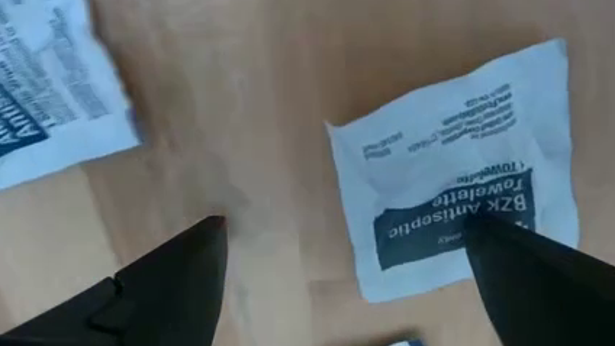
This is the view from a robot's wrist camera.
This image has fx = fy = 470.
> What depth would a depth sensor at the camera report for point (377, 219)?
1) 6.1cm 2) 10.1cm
2)
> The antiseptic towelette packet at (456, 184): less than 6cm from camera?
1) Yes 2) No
2)
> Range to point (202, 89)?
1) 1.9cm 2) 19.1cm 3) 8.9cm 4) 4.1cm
3)
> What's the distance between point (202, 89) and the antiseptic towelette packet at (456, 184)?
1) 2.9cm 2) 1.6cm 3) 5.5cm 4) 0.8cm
3)
